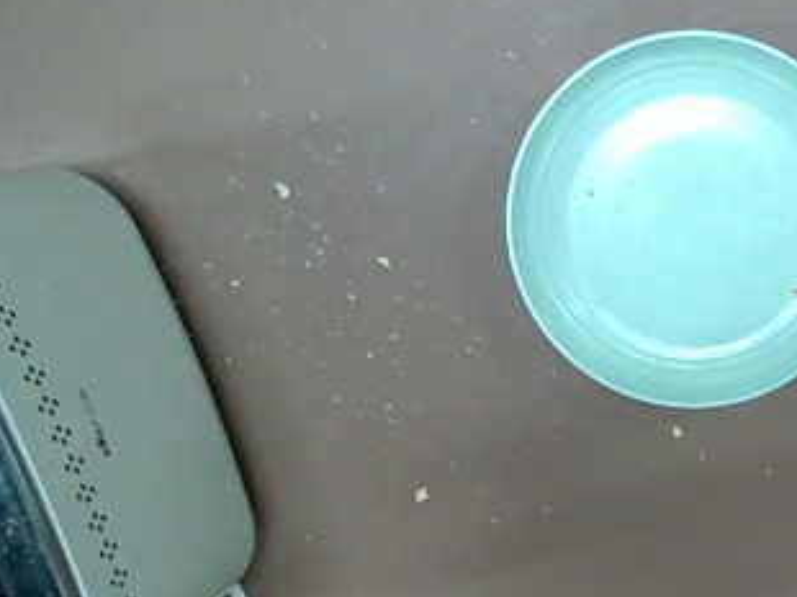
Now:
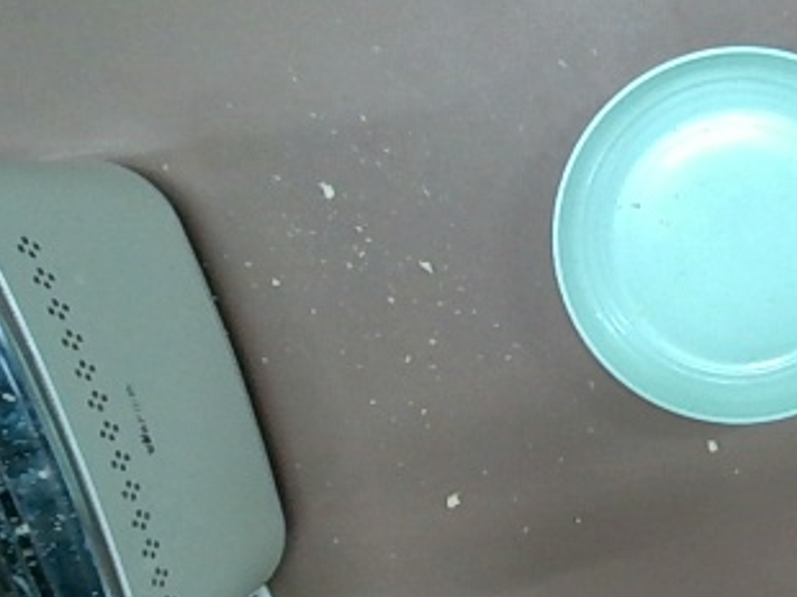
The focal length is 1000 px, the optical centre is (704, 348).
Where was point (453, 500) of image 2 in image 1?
[422, 494]
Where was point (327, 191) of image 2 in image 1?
[282, 191]
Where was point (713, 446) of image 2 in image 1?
[678, 431]
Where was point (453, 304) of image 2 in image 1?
[413, 299]
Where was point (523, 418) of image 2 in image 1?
[487, 409]
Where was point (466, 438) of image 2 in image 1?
[432, 432]
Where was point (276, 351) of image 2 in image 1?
[239, 351]
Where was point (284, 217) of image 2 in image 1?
[240, 218]
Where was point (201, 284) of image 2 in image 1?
[160, 287]
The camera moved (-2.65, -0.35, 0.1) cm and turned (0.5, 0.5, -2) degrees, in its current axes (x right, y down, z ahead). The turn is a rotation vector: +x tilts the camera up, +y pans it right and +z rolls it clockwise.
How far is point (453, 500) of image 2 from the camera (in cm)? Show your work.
Same point in image 1: (422, 494)
Lens distortion: small
Without the rotation = (422, 494) rotated by (-0.5, -0.5, 2) degrees = (407, 493)
Shift in x = 407 - 453 = -46 px
Pixels from centre = 407 - 704 = -297 px
Depth = (focal length × move right - pixels from centre × move ahead) / shift = (1000 × (-2.65) - (-297) × 0.1) / (-46) = (-2650 - (-29.7)) / (-46) = -2620.3 / (-46) = 57.0 cm
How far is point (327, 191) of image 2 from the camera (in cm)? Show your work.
Same point in image 1: (282, 191)
Lens distortion: small
Without the rotation = (282, 191) rotated by (-0.5, -0.5, 2) degrees = (278, 185)
Shift in x = 278 - 327 = -49 px
Pixels from centre = 278 - 704 = -426 px
Depth = (focal length × move right - pixels from centre × move ahead) / shift = (1000 × (-2.65) - (-426) × 0.1) / (-49) = (-2650 - (-42.6)) / (-49) = -2607.4 / (-49) = 53.2 cm
